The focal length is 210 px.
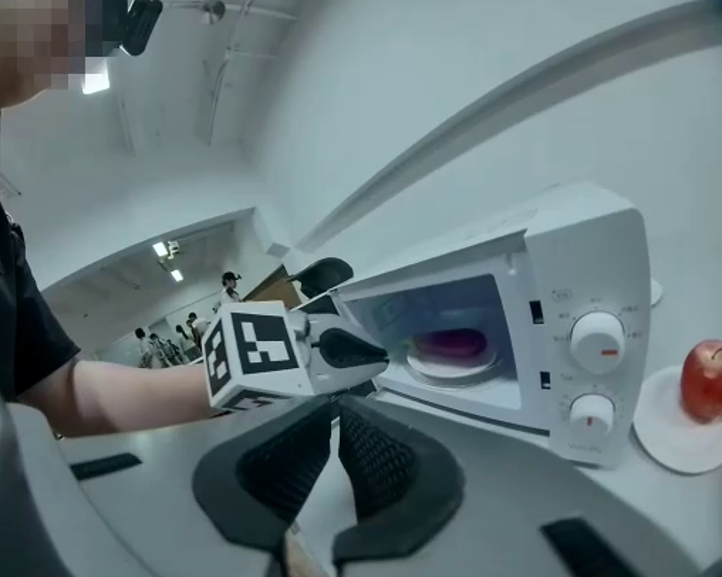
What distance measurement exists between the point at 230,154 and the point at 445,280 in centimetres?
319.5

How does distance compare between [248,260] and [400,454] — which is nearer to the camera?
[400,454]

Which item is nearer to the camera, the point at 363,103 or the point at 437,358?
the point at 437,358

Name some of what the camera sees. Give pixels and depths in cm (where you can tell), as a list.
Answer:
- eggplant (454, 343): 35.2 cm
- apple (711, 380)
- microwave (584, 277)

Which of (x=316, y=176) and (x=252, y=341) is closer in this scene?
(x=252, y=341)

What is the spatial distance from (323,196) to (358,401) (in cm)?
195.7

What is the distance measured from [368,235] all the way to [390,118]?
918 mm

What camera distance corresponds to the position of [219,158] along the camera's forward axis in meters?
2.149

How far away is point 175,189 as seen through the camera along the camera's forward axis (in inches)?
70.61

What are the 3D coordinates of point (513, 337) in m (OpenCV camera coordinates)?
(0.157, 0.049, 0.197)

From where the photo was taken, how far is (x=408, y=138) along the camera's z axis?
110.3 cm

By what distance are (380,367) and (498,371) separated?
20.2cm

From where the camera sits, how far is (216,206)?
2.087 meters

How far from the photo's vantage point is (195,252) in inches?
156.49

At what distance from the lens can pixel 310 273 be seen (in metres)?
0.866

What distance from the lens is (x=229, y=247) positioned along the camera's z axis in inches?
167.53

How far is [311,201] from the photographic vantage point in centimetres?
194.5

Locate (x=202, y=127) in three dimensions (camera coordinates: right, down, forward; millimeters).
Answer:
(-1916, -2046, 1893)
